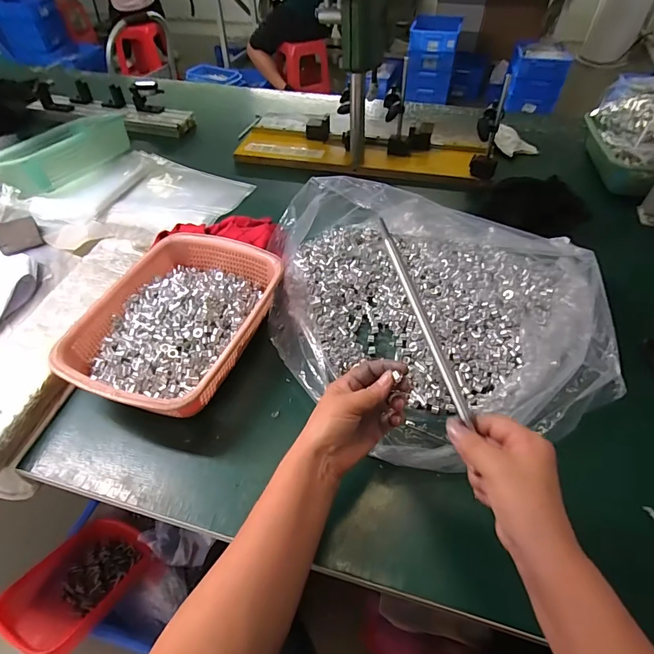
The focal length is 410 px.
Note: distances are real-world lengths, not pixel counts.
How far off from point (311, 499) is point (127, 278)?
423 millimetres

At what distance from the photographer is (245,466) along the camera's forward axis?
19.17 inches

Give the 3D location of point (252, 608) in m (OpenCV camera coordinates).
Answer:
(-0.060, 0.229, 0.334)

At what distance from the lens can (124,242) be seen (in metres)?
0.69

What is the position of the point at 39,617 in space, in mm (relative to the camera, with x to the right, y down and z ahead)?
(-608, 613, 866)

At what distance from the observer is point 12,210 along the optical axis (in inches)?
31.98

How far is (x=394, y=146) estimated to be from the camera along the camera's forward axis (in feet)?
3.02

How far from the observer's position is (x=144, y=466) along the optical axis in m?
0.48

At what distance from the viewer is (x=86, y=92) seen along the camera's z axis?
44.84 inches

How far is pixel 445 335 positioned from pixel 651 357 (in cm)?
29.0

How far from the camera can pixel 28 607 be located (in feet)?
2.88

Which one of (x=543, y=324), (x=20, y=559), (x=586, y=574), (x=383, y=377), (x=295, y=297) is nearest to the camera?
(x=586, y=574)

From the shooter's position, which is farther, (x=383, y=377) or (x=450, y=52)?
(x=450, y=52)

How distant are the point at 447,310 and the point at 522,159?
553 mm

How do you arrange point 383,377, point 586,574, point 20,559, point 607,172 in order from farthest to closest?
point 20,559, point 607,172, point 383,377, point 586,574

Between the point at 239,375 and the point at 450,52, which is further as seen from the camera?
the point at 450,52

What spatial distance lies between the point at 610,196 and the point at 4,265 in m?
1.24

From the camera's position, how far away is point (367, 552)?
414 millimetres

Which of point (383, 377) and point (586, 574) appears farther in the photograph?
point (383, 377)

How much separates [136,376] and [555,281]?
23.75 inches

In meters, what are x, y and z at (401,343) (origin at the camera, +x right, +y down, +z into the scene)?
(0.108, 0.024, 0.594)

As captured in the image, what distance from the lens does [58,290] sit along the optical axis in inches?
24.76

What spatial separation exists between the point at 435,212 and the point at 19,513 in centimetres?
144.6
